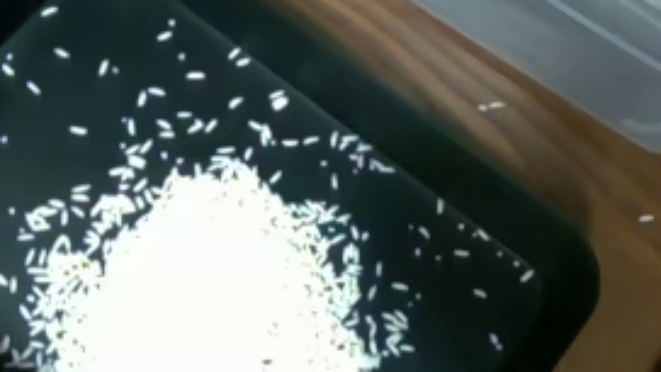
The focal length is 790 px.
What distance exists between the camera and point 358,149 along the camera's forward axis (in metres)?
0.34

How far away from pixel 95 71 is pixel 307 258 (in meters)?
0.12

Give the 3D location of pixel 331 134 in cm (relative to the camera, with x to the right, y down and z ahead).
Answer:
(0.1, -2.1, 33.7)

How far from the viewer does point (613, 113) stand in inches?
12.97

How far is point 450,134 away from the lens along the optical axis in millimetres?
309

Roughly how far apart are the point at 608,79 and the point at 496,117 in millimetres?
54

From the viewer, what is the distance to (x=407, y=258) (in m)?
0.32

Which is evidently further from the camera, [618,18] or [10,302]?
[10,302]

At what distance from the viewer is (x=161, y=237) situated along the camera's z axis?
32.2cm

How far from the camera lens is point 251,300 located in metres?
0.32

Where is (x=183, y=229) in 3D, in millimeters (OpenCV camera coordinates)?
(-60, 18, 323)

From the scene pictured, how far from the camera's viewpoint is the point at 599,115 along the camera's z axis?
33.7 cm

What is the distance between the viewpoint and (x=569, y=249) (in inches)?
11.70

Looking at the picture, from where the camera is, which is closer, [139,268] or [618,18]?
[618,18]

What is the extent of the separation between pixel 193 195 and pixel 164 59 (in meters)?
0.06

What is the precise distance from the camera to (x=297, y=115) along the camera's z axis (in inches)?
13.34

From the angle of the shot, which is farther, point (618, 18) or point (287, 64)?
point (287, 64)

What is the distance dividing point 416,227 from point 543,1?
10.1 centimetres

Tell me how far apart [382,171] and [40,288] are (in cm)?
14.7

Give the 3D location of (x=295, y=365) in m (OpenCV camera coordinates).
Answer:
(-0.014, 0.071, 0.308)

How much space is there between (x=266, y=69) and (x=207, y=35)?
0.03m
